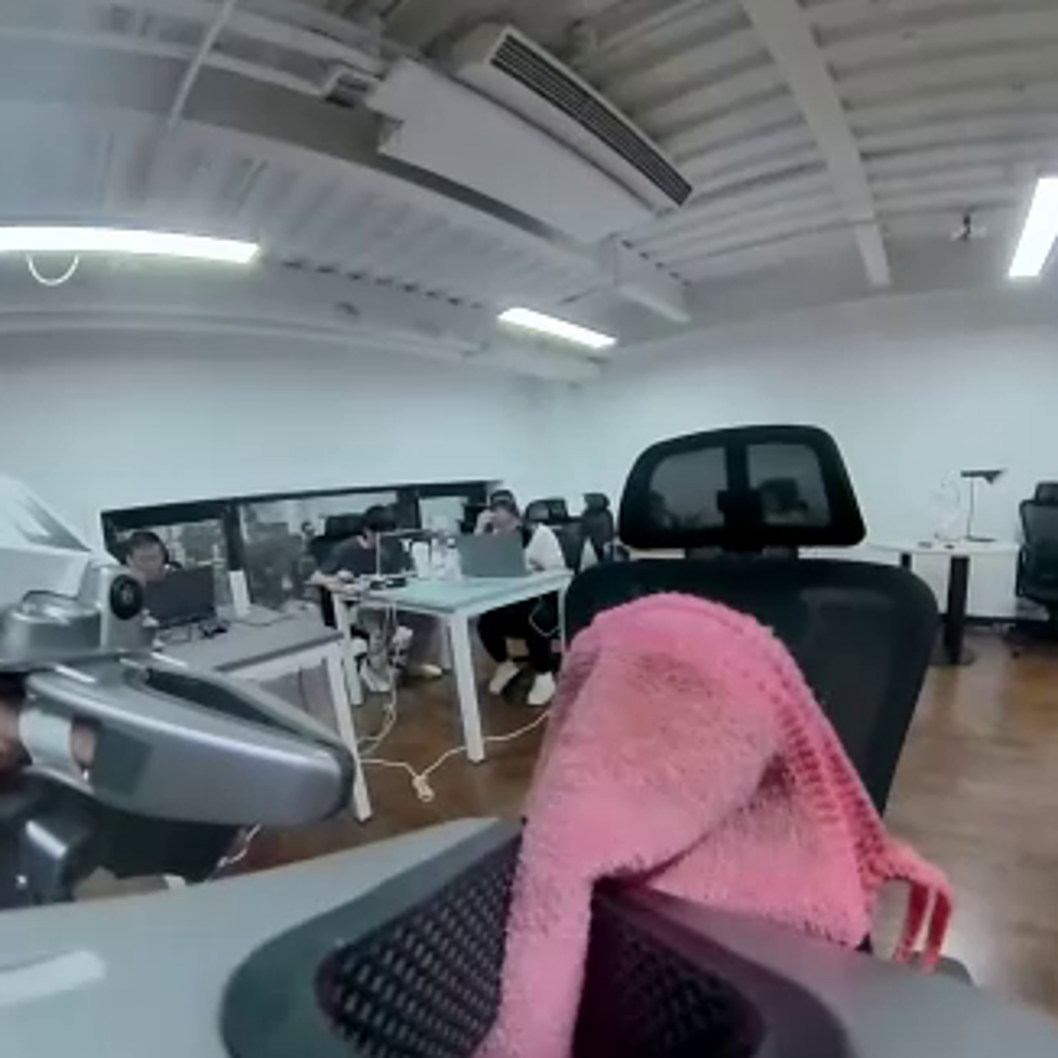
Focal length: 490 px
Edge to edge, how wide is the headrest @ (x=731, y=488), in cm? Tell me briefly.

The width across the headrest @ (x=731, y=488) works out to 17.2 cm.

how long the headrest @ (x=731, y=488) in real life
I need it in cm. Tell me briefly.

The longest visible dimension of the headrest @ (x=731, y=488) is 30.7 cm.

